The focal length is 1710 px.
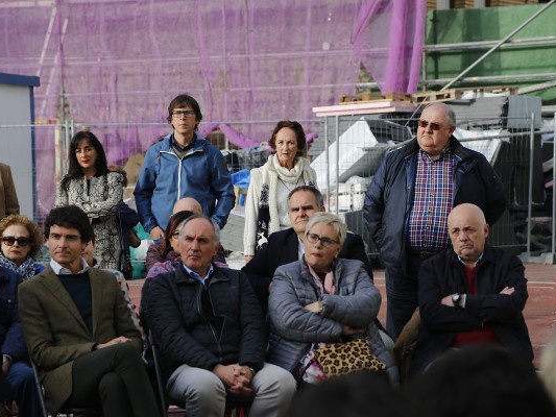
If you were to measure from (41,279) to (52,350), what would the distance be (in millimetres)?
465

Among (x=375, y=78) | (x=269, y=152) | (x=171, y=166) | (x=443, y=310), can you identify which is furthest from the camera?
(x=375, y=78)

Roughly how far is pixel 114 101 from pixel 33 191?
8740mm

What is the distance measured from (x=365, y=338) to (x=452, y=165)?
1.38m

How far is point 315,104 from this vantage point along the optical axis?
29659mm

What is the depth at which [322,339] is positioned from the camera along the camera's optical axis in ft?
31.4

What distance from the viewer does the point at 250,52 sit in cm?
2986

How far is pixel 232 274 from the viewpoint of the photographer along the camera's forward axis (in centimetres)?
987

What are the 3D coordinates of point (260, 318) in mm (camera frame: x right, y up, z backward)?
(-100, -622, -9695)

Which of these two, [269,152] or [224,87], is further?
[224,87]

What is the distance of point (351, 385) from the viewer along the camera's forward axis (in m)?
2.56

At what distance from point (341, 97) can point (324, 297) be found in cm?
1950

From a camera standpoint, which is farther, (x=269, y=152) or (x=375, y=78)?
(x=375, y=78)

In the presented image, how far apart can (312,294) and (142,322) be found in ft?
3.23

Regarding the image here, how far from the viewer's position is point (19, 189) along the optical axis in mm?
21135

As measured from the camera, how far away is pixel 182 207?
1114 cm

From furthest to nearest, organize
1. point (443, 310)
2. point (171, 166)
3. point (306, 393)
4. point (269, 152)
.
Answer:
point (269, 152), point (171, 166), point (443, 310), point (306, 393)

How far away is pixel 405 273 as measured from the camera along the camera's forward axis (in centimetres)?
1056

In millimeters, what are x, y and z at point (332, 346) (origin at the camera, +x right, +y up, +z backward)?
(300, -764, -9480)

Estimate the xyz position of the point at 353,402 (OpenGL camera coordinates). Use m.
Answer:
(0.11, -0.28, -2.51)

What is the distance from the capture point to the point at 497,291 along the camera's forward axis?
976cm

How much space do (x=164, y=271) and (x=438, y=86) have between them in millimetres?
22161

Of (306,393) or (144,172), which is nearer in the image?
(306,393)
